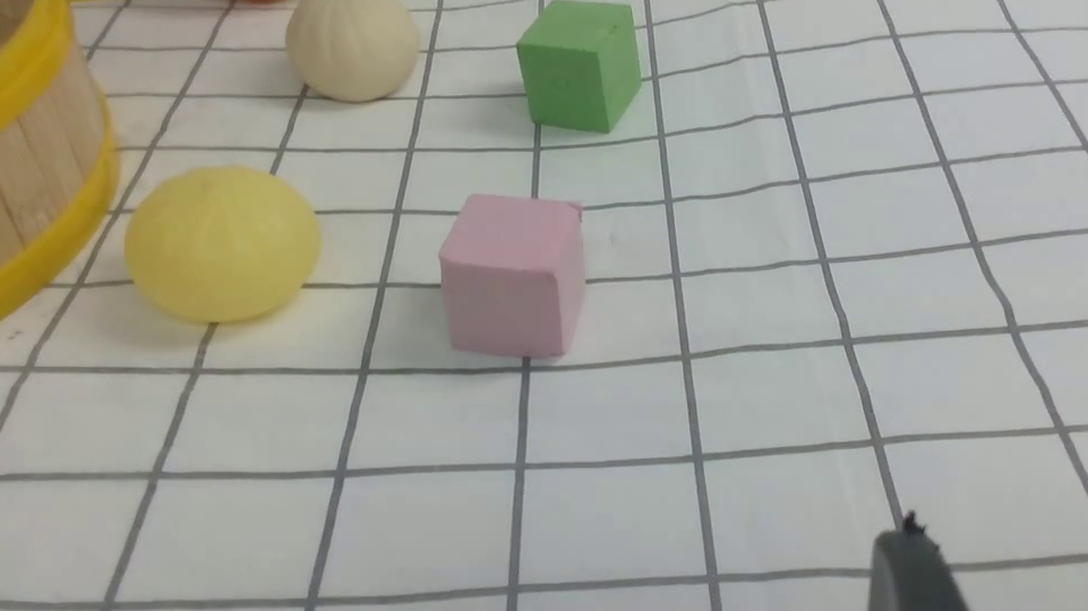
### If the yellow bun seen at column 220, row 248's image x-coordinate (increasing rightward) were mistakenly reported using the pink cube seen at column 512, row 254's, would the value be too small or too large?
too large

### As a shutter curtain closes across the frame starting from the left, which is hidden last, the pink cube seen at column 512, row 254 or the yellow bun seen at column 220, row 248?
the pink cube

